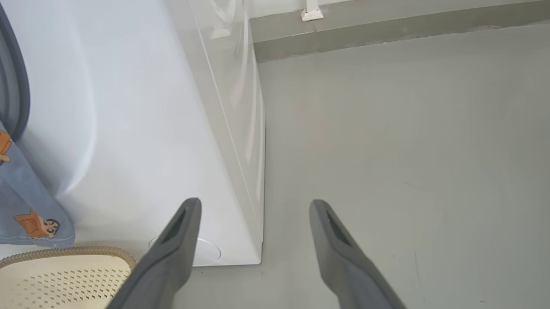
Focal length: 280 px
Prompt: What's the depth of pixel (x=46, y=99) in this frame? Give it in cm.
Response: It's roughly 21.8 centimeters from the lens.

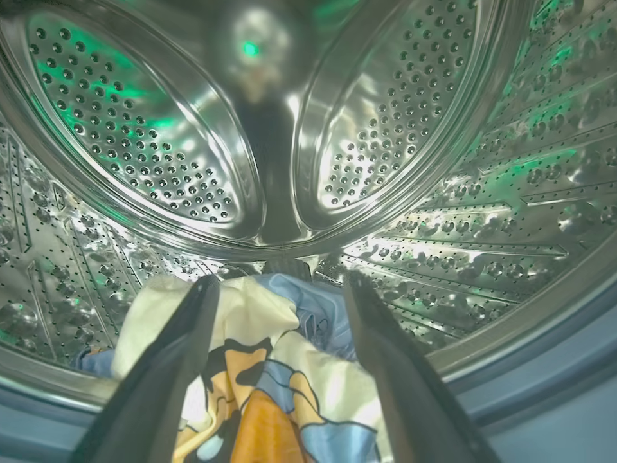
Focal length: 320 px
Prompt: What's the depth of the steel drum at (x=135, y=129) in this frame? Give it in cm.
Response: It's roughly 34.4 centimeters from the lens.

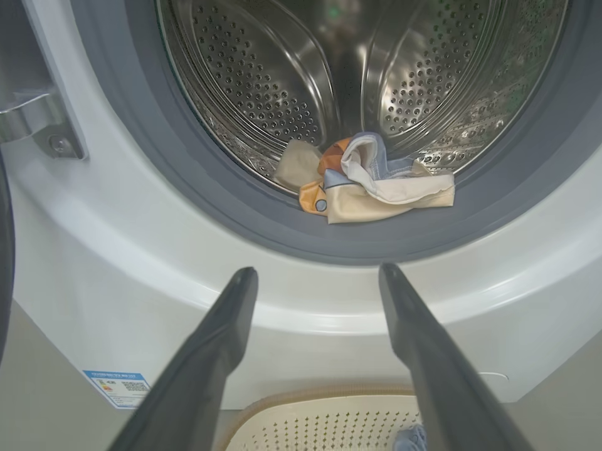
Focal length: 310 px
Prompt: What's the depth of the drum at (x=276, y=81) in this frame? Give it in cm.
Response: It's roughly 52.8 centimeters from the lens.

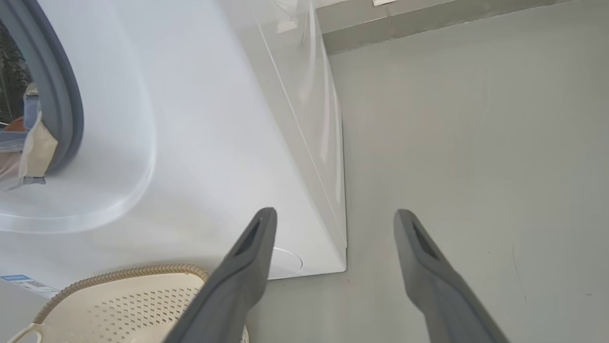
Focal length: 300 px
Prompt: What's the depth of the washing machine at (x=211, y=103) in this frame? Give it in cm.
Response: It's roughly 21.5 centimeters from the lens.

